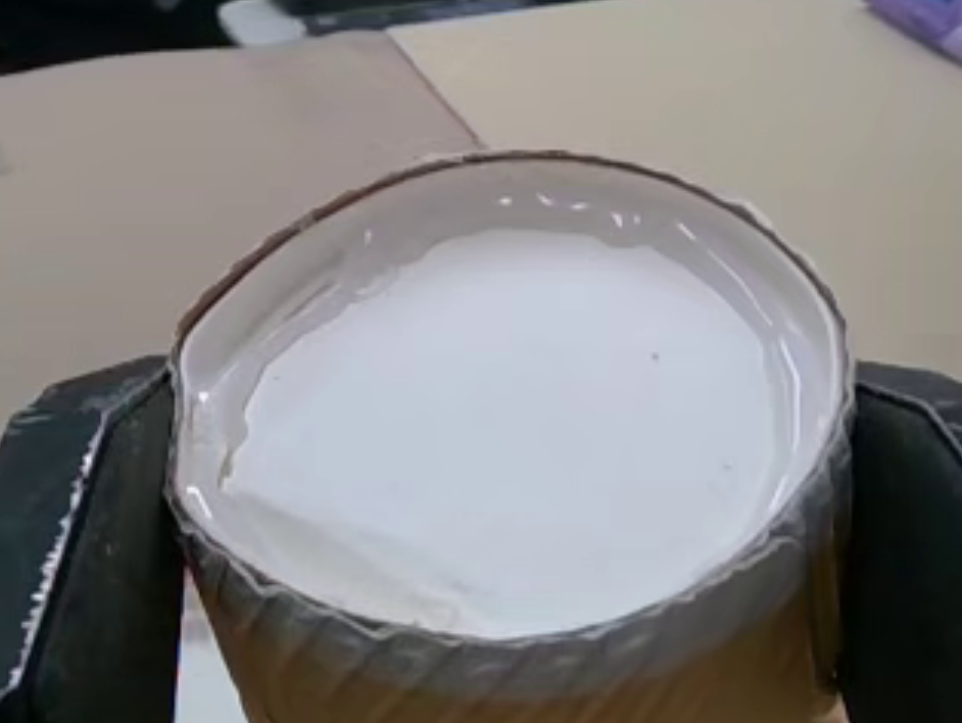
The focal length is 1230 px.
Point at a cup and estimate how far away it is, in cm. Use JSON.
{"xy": [513, 464], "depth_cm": 9.2}
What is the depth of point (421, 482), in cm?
9.2
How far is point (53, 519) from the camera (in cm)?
7.1
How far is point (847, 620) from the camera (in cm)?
9.0
